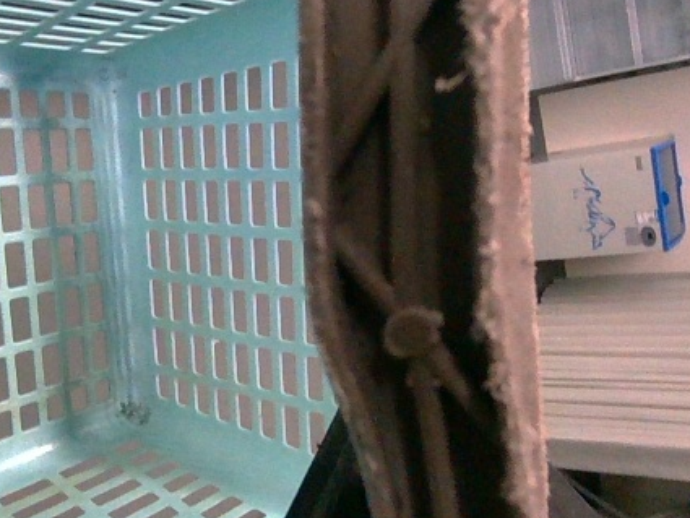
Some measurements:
The depth of the spot at <98, 107> is 13.6 in.
Looking through the camera, the spot at <156, 221> is about 13.6 in away.
Measured in 3D, the distance from the spot at <81, 77> to the spot at <236, 30> is 4.1 in.
